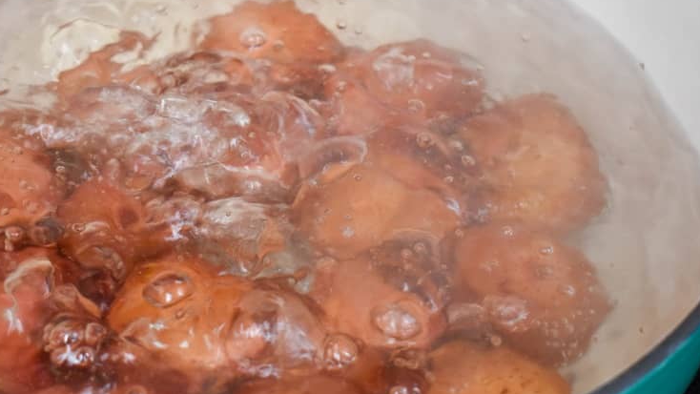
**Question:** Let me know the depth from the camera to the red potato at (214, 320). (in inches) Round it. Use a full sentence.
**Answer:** The red potato at (214, 320) appears at a camera distance of 18 inches.

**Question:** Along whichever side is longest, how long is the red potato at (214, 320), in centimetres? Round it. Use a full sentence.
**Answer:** The length of the red potato at (214, 320) is about 6 centimetres.

